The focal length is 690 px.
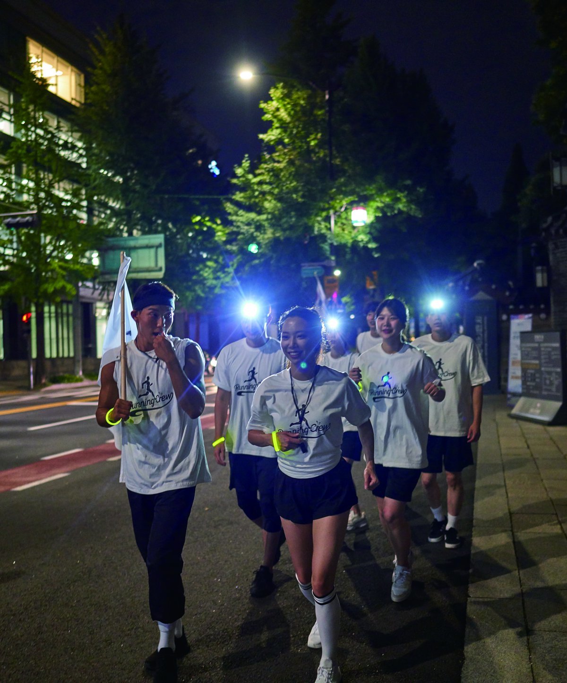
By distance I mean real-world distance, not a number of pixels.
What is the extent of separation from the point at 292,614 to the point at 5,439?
1014 centimetres

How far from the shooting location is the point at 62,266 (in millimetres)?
27812

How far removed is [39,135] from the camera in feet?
93.3

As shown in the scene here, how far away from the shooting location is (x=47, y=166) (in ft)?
96.1

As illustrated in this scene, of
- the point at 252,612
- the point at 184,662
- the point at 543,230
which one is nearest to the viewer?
the point at 184,662

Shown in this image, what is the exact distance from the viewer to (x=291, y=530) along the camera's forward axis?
3.61 metres

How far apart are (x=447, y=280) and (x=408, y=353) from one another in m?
38.2

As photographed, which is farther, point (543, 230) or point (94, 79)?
point (94, 79)

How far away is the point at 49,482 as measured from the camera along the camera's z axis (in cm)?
895

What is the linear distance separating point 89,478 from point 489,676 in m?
6.77

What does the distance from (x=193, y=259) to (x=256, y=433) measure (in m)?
30.1

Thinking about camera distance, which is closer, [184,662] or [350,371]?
[184,662]

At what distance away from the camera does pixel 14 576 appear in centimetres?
521

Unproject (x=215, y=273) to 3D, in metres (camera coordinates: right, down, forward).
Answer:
(-3.28, -3.28, 33.19)

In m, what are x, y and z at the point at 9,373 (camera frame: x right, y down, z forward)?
(-13.18, 1.53, 33.19)

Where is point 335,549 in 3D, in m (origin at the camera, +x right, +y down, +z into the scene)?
(0.26, 1.04, 3.46)

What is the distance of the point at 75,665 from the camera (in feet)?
12.0

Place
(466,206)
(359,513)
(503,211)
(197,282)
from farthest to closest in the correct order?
(503,211) > (466,206) > (197,282) > (359,513)

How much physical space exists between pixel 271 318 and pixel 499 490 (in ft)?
11.2

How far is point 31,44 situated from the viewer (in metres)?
35.6

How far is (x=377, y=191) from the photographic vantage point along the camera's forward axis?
84.7 ft

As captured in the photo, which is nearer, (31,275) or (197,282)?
(31,275)

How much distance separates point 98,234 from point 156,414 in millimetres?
26501
